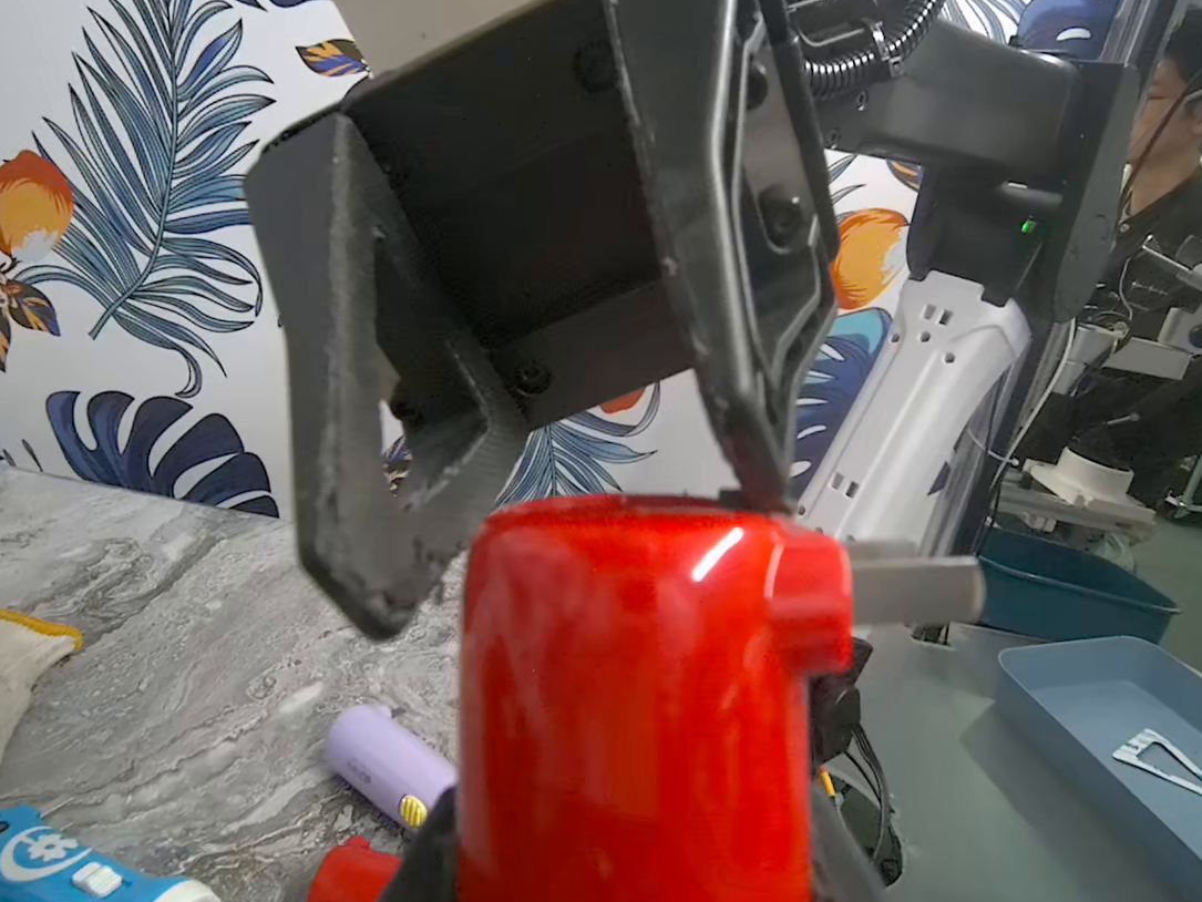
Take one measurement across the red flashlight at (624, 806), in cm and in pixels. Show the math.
Actual size ≈ 3.3 cm
Edges: (462, 802), (809, 811)
Size in the image = √((809 - 462)² + (811 - 802)²) = 347 px
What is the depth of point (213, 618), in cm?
51.1
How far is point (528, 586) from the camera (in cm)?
6.8
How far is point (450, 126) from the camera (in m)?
0.14
